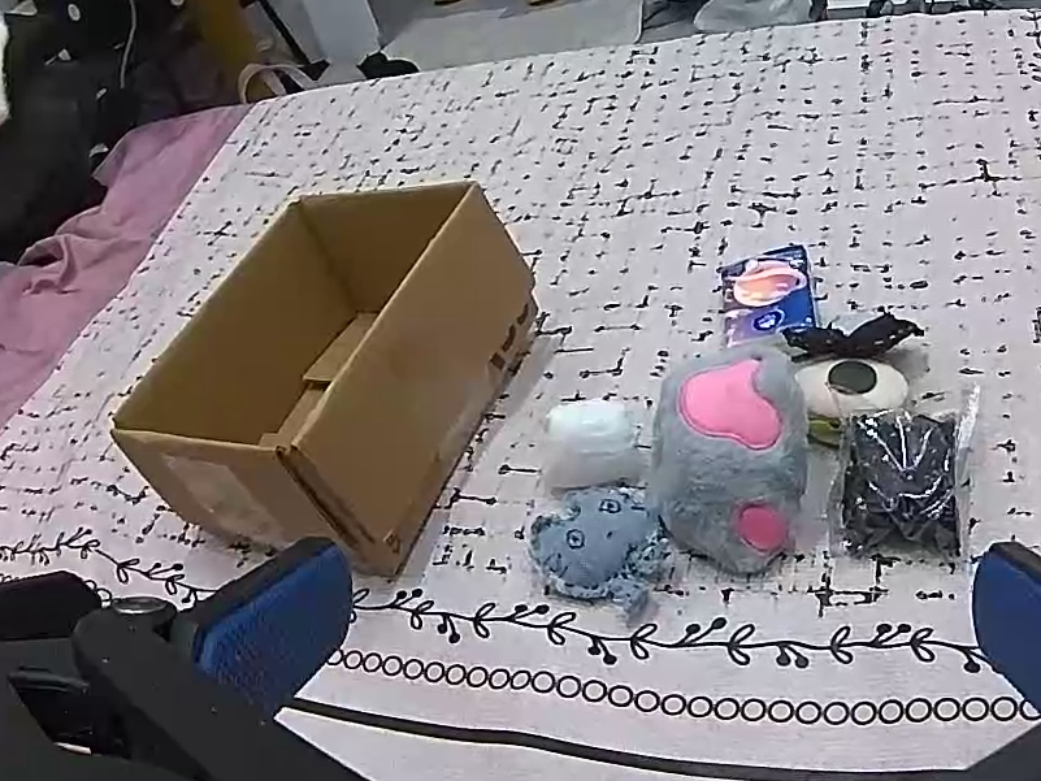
Please work out how wide the small blue plush at x=598, y=550 is. (Unit: cm)
Around 7 centimeters.

Measure how far the small blue plush at x=598, y=550 and the small blue box at x=763, y=298 are from each other. (Unit: cm)
Around 19 centimeters.

How far does the small blue box at x=763, y=298 lie from the point of view of this shot, in cm?
Around 56 centimeters.

How far would I have to move to get from the patterned bedspread at x=1009, y=181 to the cardboard box at x=345, y=293 in a straight line, in cm?
Around 46 centimeters.

